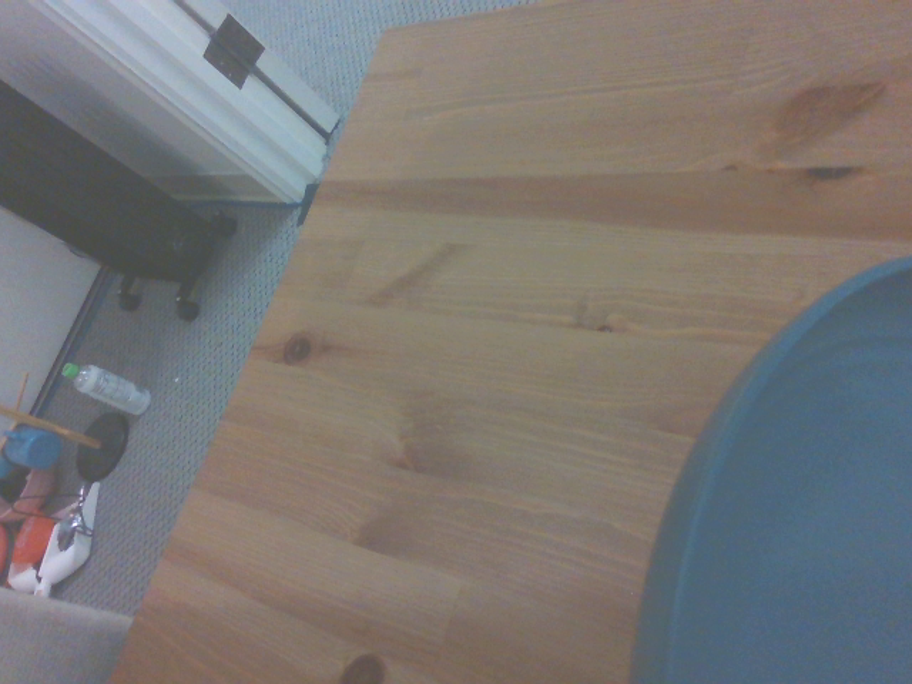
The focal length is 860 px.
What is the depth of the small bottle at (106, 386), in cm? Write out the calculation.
True size ~ 20.2 cm
Opposite edges: (65, 367), (147, 406)
Size in pixels = sqrt((147 - 65)**2 + (406 - 367)**2) = 91 px
Distance = focal length * true size / size in pixels = 860 * 20.2 / 91 = 190.9 cm
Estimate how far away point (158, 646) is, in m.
0.530
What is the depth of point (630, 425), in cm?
41.6
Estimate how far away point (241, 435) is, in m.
0.571
